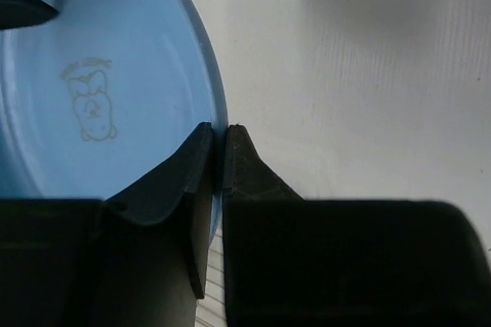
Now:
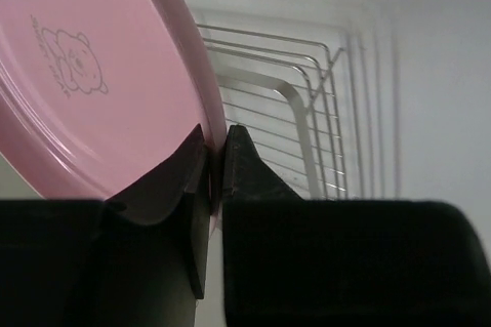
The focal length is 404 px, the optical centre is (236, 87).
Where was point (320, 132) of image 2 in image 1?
hidden
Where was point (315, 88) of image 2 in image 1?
hidden
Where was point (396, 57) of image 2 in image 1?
hidden
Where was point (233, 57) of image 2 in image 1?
hidden
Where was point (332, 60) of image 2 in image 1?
hidden
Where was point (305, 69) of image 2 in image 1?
hidden
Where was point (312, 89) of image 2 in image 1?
hidden
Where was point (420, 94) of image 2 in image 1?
hidden
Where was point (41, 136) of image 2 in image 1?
hidden
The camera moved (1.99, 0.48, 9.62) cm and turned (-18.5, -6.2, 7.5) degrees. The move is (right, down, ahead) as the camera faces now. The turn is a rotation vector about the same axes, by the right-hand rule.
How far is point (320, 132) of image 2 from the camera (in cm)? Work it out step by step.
Same point in image 1: hidden, so can't triangulate
Depth ≈ 49.2 cm
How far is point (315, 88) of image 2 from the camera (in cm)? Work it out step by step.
Same point in image 1: hidden, so can't triangulate
Depth ≈ 45.1 cm
